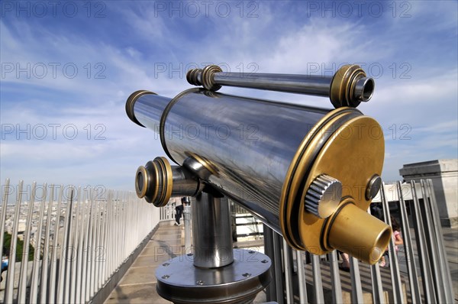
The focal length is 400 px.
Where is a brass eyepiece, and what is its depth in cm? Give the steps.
Pixel: (359, 231)
Edge pixels: (330, 218), (385, 249)
Apparent size = sqrt((385 - 330)^2 + (249 - 218)^2) = 63 px
True size: about 9.6 cm
Depth = focal length * true size / apparent size = 400 * 9.6 / 63 = 61.0 cm
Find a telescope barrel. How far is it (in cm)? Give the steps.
Pixel: (275, 163)
Edge pixels: (126, 106), (389, 228)
Apparent size = sqrt((389 - 126)^2 + (228 - 106)^2) = 290 px
True size: about 50.1 cm
Depth = focal length * true size / apparent size = 400 * 50.1 / 290 = 69.1 cm
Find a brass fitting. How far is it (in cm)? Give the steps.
Pixel: (164, 182)
Edge pixels: (135, 180), (203, 185)
Apparent size = sqrt((203 - 135)^2 + (185 - 180)^2) = 68 px
True size: about 15.2 cm
Depth = focal length * true size / apparent size = 400 * 15.2 / 68 = 89.4 cm
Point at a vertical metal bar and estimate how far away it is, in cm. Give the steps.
Pixel: (421, 249)
Edge pixels: (412, 180), (429, 302)
Apparent size = sqrt((429 - 412)^2 + (302 - 180)^2) = 123 px
True size: about 64.8 cm
Depth = focal length * true size / apparent size = 400 * 64.8 / 123 = 210.7 cm
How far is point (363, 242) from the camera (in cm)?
59.0
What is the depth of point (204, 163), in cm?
90.5
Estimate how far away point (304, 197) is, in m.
0.611
